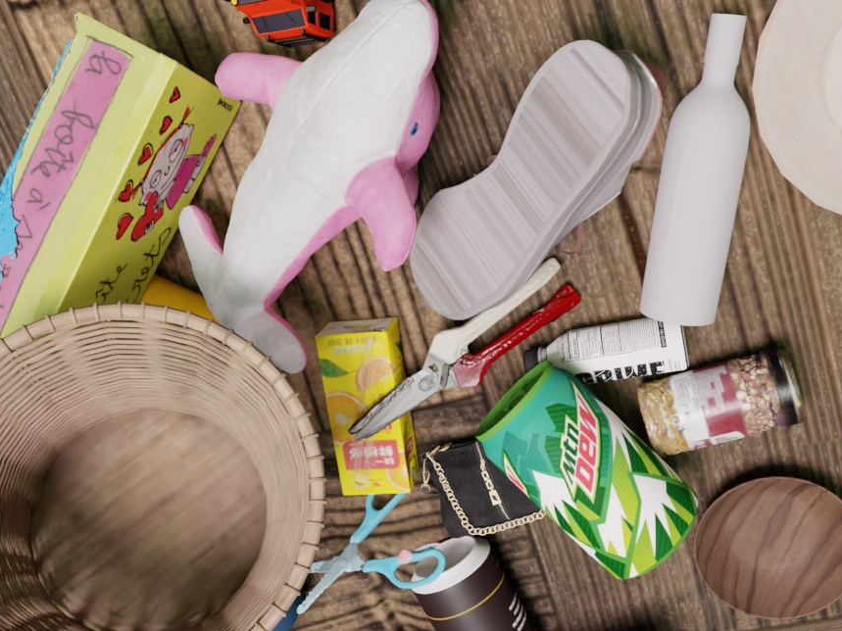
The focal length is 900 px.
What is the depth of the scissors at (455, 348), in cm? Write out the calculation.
Edge pixels: (352, 438), (558, 262)
Actual size parallel to the image plane ≈ 19.9 cm
Size in the image = √((558 − 352)² + (438 − 262)²) = 271 px
Distance from the camera = focal length × actual size ÷ size in the image = 900 × 19.9 ÷ 271 = 66.1 cm
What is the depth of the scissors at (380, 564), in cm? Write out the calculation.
Edge pixels: (297, 605), (441, 573)
Actual size parallel to the image plane ≈ 11.7 cm
Size in the image = √((441 − 297)² + (605 − 573)²) = 148 px
Distance from the camera = focal length × actual size ÷ size in the image = 900 × 11.7 ÷ 148 = 71.1 cm
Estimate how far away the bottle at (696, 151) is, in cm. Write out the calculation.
Edge pixels: (729, 13), (676, 324)
Actual size parallel to the image plane ≈ 20.7 cm
Size in the image = √((729 − 676)² + (324 − 13)²) = 315 px
Distance from the camera = focal length × actual size ÷ size in the image = 900 × 20.7 ÷ 315 = 59.1 cm
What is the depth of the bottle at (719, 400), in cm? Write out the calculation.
Edge pixels: (644, 424), (796, 382)
Actual size parallel to the image plane ≈ 11.2 cm
Size in the image = √((796 − 644)² + (424 − 382)²) = 158 px
Distance from the camera = focal length × actual size ÷ size in the image = 900 × 11.2 ÷ 158 = 63.8 cm
